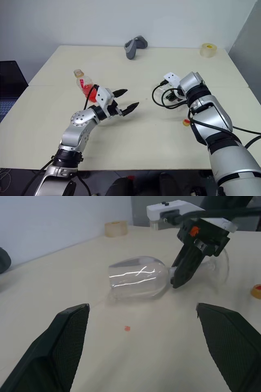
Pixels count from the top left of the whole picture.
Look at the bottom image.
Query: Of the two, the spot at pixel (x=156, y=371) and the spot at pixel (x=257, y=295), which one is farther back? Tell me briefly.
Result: The spot at pixel (x=257, y=295) is more distant.
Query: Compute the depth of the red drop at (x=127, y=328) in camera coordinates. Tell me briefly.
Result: It's about 0.243 m away.
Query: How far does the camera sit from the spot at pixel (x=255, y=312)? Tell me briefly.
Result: 0.244 m.
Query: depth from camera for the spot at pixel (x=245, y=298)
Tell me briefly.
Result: Maybe 0.272 m.
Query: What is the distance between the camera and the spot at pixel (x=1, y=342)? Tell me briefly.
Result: Somewhere near 0.245 m.
